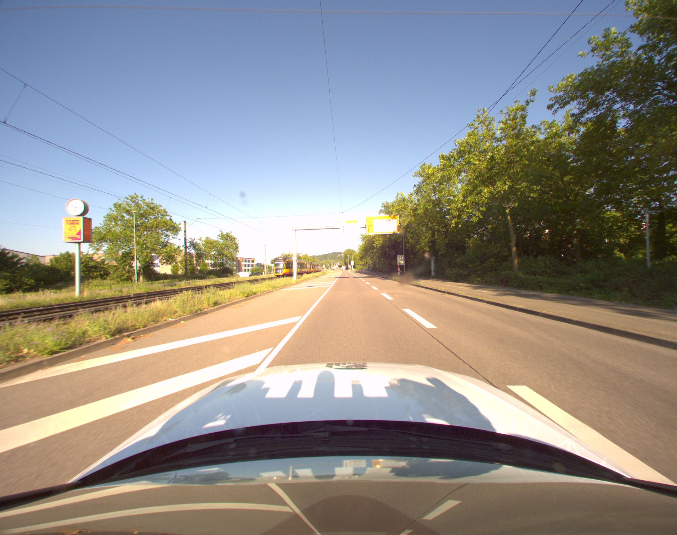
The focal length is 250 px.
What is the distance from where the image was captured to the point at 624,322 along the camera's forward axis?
595 centimetres

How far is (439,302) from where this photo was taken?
1068 cm

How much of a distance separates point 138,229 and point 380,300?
4452cm

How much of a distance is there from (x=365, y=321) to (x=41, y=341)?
21.4ft

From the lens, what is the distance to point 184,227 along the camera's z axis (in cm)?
4955

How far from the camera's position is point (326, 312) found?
8.73m

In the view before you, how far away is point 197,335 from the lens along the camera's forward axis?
590 cm

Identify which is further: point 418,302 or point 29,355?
point 418,302

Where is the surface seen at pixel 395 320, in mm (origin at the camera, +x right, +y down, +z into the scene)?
(1478, 1531, 7237)

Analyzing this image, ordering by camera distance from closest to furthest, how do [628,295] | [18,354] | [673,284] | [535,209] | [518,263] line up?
[18,354] → [673,284] → [628,295] → [518,263] → [535,209]

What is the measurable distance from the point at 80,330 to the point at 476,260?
22.4 m

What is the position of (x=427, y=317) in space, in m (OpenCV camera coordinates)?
(2.56, 1.52, 7.68)

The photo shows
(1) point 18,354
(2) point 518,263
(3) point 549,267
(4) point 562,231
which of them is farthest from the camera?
(4) point 562,231

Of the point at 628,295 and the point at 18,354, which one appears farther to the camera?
the point at 628,295

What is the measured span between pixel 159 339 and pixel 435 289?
15.1m

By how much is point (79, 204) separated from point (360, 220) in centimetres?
2210

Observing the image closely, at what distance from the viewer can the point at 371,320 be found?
7.19 m

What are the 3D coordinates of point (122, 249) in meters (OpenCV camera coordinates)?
(-34.38, -2.55, 39.54)

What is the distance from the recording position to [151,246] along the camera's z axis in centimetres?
3984

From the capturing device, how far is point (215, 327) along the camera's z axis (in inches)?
261

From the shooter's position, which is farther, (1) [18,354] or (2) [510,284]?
(2) [510,284]

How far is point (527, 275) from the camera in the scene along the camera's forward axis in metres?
14.2

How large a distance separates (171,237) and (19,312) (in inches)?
1455
